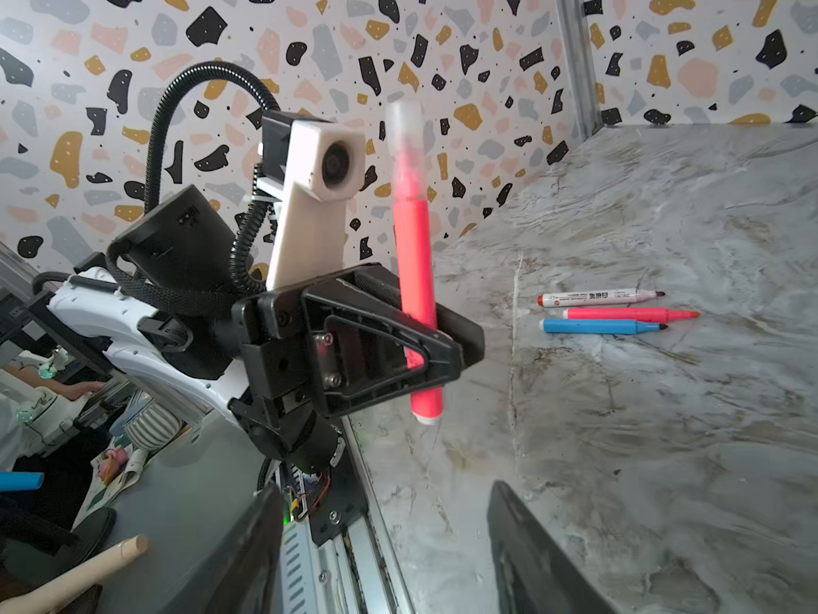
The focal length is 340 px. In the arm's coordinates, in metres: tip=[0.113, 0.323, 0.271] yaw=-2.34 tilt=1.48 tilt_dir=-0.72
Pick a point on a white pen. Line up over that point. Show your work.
White pen: pixel (606, 297)
Spot straight below the gripper: below the image
Offset right in the image ≈ 0.176 m
Offset up in the image ≈ 0.287 m
Image right, in the arm's axes = (cos(yaw), sin(yaw)) = (cos(-2.34), sin(-2.34)) = (-0.696, -0.718)
Image up, in the arm's axes = (-sin(yaw), cos(yaw)) = (0.718, -0.696)
Move = offset right · image right + offset up · image up = 0.176 · (-0.696, -0.718) + 0.287 · (0.718, -0.696) = (0.084, -0.326) m
Goal = tip + move = (0.113, 0.323) + (0.084, -0.326) = (0.197, -0.003) m
Distance to move = √(0.084² + (-0.326)²) = 0.337 m
Already lined up (within 0.02 m)? 0.337 ≥ 0.02, so no
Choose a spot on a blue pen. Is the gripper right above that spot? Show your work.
Blue pen: pixel (599, 327)
Spot straight below the gripper: below the image
Offset right in the image ≈ 0.150 m
Offset up in the image ≈ 0.254 m
Image right, in the arm's axes = (cos(yaw), sin(yaw)) = (cos(-2.34), sin(-2.34)) = (-0.696, -0.718)
Image up, in the arm's axes = (-sin(yaw), cos(yaw)) = (0.718, -0.696)
Move = offset right · image right + offset up · image up = 0.150 · (-0.696, -0.718) + 0.254 · (0.718, -0.696) = (0.078, -0.284) m
Goal = tip + move = (0.113, 0.323) + (0.078, -0.284) = (0.191, 0.039) m
Distance to move = √(0.078² + (-0.284)²) = 0.295 m
Lined up (within 0.02 m)? 0.295 ≥ 0.02, so no
